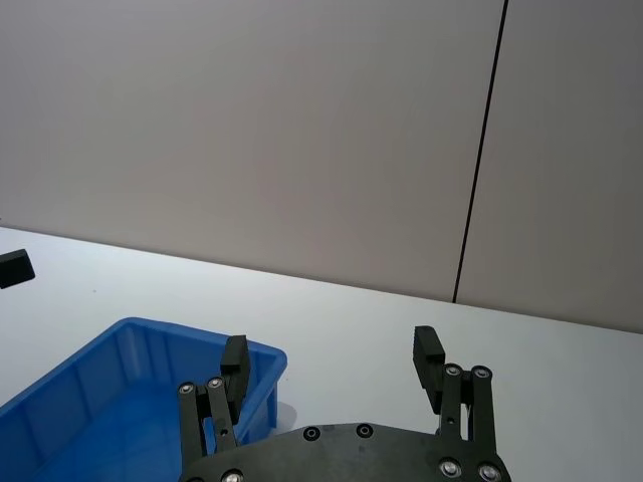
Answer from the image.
Query: the camera and pixel [138, 20] less than 42 centimetres apart?
Result: no
Query: How far away does pixel [596, 304] sit from the point where this was shot (centimetres)? Number only.
Result: 51.4
Query: How far is pixel [133, 337] from me, looking through this camera (centimetres)? Number only.
Result: 38.9
Query: Quick one: pixel [275, 81] nearer the lens than pixel [596, 389]?
Result: no
Query: How far off is pixel [127, 74] from whoever took this picture (centimetres)? Number only.
Result: 58.3
